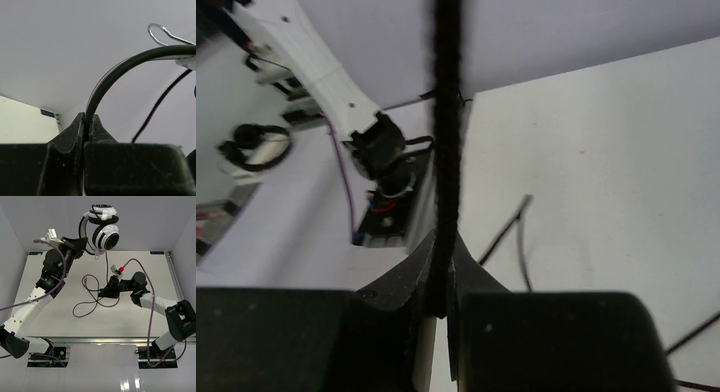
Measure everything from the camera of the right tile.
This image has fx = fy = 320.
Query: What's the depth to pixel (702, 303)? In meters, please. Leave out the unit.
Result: 0.303
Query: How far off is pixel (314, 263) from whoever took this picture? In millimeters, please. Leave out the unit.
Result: 501
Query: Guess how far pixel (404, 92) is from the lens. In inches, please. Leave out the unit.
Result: 31.2
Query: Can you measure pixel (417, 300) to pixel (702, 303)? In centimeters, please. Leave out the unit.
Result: 34.6
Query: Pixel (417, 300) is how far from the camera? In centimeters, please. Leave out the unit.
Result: 6.8
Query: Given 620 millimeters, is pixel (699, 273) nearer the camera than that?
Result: Yes.
